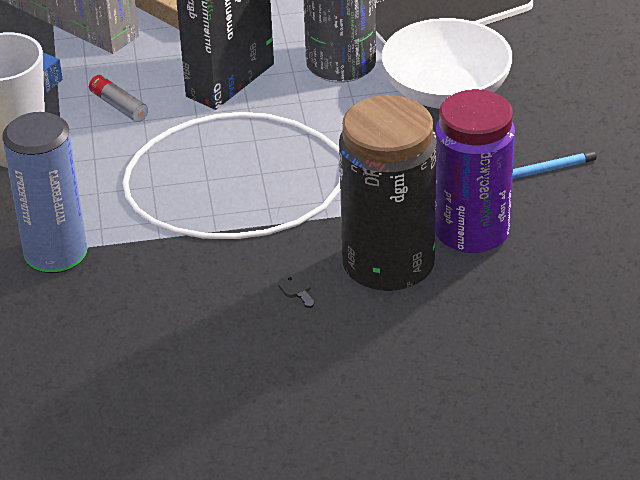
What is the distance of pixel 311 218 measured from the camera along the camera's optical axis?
1575mm

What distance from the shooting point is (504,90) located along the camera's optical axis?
5.585 ft

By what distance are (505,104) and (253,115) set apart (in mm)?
293

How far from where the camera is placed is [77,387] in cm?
143.3

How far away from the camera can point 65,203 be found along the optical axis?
1.487 meters

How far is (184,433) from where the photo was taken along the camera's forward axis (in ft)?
4.571

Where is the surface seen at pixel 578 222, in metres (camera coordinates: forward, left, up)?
(1.561, -0.218, 0.015)

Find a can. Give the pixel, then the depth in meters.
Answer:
[45,191], 1.469 meters

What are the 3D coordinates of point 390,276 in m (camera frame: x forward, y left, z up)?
(1.486, -0.057, -0.029)

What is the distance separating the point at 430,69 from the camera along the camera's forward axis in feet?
5.653

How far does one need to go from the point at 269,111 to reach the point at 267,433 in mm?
398

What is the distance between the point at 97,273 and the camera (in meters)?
1.531

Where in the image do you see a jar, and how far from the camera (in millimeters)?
[474,170], 1469 millimeters

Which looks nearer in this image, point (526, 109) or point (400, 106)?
point (400, 106)

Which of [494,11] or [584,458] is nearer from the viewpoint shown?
[584,458]

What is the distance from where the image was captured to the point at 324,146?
64.88 inches

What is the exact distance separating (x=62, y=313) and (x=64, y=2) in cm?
39.6

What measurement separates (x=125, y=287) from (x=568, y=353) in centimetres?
36.5

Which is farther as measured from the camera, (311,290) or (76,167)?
(76,167)
